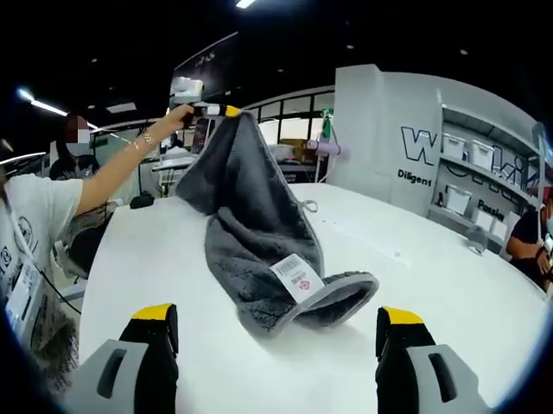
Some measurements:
<question>Is pixel <395, 124> more distant from the camera than 300 cm? Answer yes or no.</question>
<answer>no</answer>
<question>Is pixel <251, 300> further back in the scene than pixel <174, 224>? Answer yes or no.</question>
<answer>no</answer>
<question>Could you check which is nearer to the camera, pixel <420, 169> or pixel <348, 117>?</question>
<answer>pixel <420, 169></answer>
<question>Which sits closer to the camera, pixel <208, 128> or pixel <171, 114>, in this frame?</question>
<answer>pixel <171, 114></answer>
<question>Could you tell me how far apart pixel <171, 114> and pixel <174, 224> really are (centimetres)? Number only.</question>
<answer>28.0</answer>
